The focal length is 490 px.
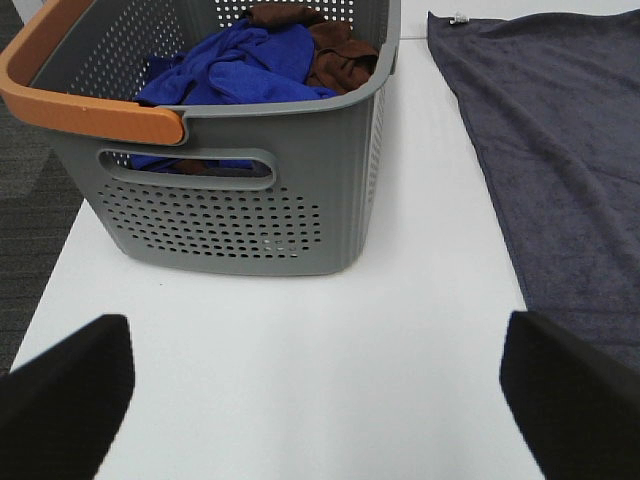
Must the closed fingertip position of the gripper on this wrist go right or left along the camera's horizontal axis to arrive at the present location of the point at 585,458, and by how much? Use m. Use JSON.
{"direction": "right", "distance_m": 0.048}

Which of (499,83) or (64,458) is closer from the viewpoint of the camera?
(64,458)

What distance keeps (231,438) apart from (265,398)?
0.035m

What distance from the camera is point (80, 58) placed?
16.29 inches

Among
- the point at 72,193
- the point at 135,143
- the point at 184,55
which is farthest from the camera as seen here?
the point at 72,193

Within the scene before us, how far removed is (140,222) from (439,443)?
10.82 inches

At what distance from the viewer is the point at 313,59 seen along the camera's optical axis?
571 mm

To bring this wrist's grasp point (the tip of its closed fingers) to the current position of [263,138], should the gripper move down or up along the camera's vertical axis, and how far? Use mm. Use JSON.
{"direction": "up", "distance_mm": 81}

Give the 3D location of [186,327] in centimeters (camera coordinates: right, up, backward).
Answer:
(-10.9, -9.1, -41.0)

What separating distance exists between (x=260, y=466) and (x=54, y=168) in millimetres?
1497

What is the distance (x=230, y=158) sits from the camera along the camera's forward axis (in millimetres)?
312

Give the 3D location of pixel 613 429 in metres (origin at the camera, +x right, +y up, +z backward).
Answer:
(0.048, -0.035, -0.082)

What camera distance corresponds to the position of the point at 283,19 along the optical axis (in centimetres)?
58.8

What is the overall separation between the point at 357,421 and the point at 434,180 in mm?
257

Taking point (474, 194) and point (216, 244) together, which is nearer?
point (216, 244)

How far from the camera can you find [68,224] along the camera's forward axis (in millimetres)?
1407

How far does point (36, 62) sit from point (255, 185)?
7.37 inches

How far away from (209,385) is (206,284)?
93mm

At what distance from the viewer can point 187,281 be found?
0.440 metres

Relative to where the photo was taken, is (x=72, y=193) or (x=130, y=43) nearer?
(x=130, y=43)

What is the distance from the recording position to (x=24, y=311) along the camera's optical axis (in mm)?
1223

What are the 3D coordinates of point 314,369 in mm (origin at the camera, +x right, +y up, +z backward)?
(-3, -116, -380)

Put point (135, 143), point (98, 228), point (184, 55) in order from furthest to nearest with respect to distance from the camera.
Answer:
1. point (184, 55)
2. point (98, 228)
3. point (135, 143)

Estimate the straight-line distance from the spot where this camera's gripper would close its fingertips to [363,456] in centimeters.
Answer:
25.4

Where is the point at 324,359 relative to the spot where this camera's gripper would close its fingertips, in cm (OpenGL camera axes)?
(0.5, -7.8, -26.4)

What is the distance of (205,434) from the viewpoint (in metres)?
0.353

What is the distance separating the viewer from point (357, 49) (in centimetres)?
57.6
